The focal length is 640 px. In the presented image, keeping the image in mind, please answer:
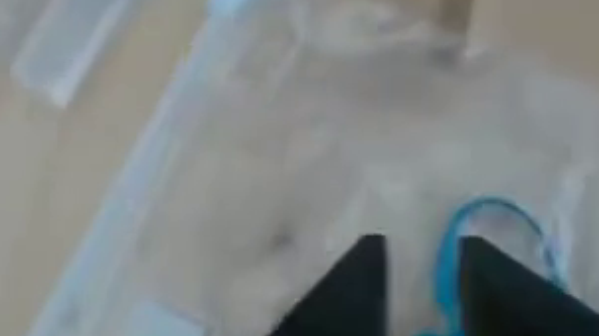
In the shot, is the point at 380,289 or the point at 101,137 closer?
the point at 380,289

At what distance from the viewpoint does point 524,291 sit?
7.8cm

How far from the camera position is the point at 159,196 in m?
0.185

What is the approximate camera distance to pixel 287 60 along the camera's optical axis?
19.1 cm

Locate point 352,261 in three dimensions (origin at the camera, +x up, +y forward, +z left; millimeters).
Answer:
(-13, 89, -8)

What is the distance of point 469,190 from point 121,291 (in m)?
0.099

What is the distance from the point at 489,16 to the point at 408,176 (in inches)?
2.20

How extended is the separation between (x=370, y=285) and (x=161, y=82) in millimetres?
128

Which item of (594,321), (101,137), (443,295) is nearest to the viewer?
(594,321)

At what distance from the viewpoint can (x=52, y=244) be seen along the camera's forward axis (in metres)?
0.184

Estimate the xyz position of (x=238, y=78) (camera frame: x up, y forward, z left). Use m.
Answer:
(0.027, 0.191, 0.018)

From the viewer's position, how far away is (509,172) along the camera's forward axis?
0.577ft

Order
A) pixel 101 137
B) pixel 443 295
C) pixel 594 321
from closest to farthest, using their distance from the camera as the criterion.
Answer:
pixel 594 321
pixel 443 295
pixel 101 137

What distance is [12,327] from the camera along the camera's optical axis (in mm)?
180

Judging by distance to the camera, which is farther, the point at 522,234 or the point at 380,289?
the point at 522,234

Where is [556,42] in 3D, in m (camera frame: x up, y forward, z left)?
(0.038, 0.184, -0.077)

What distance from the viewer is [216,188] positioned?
183 mm

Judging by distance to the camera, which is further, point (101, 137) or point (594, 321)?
point (101, 137)

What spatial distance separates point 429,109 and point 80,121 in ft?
0.333

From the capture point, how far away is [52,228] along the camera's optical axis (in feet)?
0.608

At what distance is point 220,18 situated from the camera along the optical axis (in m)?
0.196

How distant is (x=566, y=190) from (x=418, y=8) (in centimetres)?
6.9

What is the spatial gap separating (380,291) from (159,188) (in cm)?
11.4
